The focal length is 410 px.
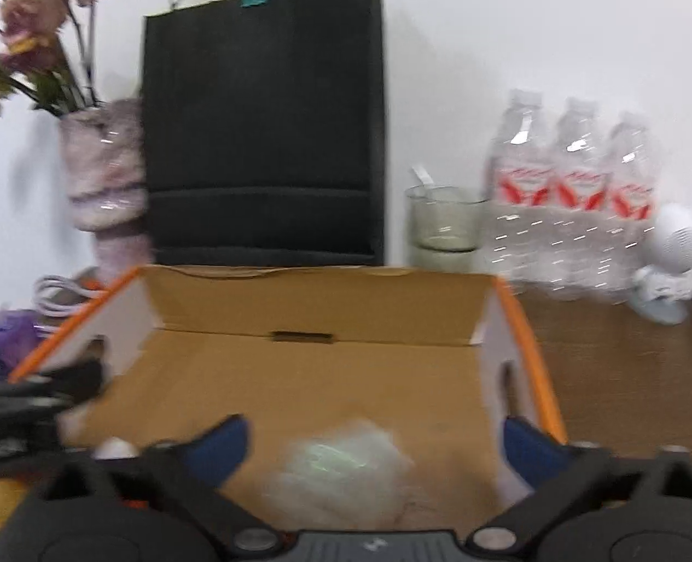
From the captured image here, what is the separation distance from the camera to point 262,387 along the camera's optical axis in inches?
11.91

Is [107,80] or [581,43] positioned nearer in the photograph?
[581,43]

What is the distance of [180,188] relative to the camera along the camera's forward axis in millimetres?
388

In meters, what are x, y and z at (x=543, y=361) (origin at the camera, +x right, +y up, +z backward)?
(0.171, -0.067, -0.317)

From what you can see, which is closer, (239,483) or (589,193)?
(239,483)

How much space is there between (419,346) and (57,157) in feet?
2.100

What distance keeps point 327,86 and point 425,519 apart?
326 mm

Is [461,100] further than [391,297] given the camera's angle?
Yes

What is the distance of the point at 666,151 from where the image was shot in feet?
1.159

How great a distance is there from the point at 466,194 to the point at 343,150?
173mm

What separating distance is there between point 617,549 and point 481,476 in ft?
0.649

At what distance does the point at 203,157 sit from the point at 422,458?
0.330 metres

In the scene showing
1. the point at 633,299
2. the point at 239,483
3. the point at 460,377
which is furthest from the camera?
the point at 633,299

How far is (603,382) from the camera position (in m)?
0.284

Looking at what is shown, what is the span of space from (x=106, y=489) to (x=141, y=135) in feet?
1.309

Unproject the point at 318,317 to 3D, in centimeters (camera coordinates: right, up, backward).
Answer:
(-2.4, -3.1, -34.6)

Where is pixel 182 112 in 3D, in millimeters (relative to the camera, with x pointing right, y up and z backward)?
(-163, 170, -356)

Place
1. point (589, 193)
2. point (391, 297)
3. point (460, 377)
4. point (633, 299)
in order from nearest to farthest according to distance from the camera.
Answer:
point (460, 377) → point (391, 297) → point (589, 193) → point (633, 299)

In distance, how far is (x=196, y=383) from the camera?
30.8 cm

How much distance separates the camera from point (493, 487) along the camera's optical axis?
0.208m

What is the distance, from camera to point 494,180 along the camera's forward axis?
0.386 m

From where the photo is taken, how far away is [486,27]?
1.161 feet

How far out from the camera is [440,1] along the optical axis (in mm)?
352
